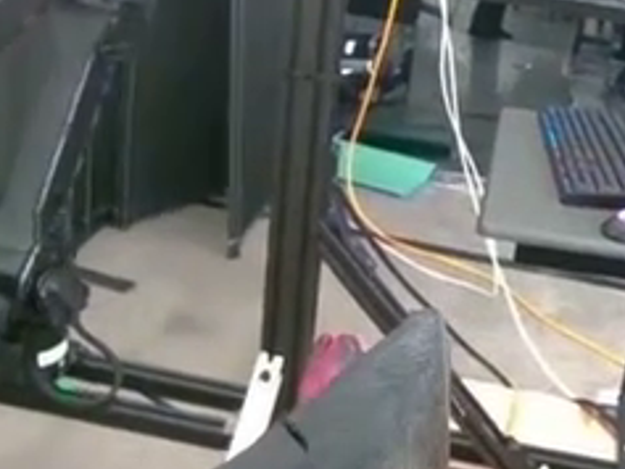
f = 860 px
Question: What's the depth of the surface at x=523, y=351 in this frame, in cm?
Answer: 251.5 cm

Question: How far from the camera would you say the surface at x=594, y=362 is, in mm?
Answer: 2479 mm

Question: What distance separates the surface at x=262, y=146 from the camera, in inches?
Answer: 115.9 in

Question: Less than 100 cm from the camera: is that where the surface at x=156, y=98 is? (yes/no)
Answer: no

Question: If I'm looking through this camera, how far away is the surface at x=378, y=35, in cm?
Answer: 340.9 cm

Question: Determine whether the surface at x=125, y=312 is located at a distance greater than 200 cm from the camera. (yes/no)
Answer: yes

